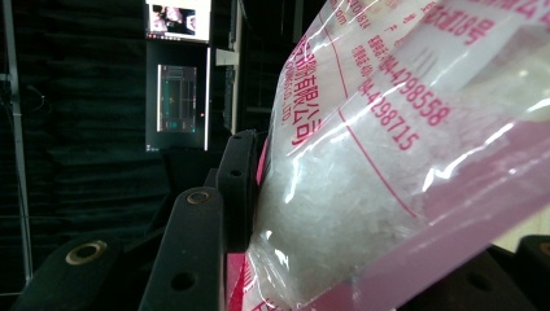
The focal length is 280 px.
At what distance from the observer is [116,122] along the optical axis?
1946 millimetres

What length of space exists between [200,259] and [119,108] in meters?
2.19

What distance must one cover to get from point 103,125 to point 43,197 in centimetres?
66.6

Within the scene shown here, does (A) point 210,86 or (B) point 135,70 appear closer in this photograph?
(A) point 210,86

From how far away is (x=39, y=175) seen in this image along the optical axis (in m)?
1.93

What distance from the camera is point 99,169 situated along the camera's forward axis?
1.97m

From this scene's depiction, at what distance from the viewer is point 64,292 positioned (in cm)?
4.7

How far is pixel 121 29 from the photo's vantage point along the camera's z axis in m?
1.86

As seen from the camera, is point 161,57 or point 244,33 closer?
point 244,33

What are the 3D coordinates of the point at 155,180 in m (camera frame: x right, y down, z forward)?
(-0.869, 0.182, 2.036)

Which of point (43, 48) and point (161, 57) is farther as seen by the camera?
point (43, 48)

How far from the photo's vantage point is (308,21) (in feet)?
3.93

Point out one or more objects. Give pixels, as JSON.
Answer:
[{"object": "white grainy filling", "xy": [337, 214]}]

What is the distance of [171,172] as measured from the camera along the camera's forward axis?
5.926 feet

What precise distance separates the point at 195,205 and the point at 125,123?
215.6 cm

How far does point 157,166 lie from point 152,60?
2.513ft

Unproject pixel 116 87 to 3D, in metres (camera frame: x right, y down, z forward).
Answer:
(-1.085, -0.467, 1.912)

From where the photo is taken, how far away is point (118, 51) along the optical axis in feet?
6.17
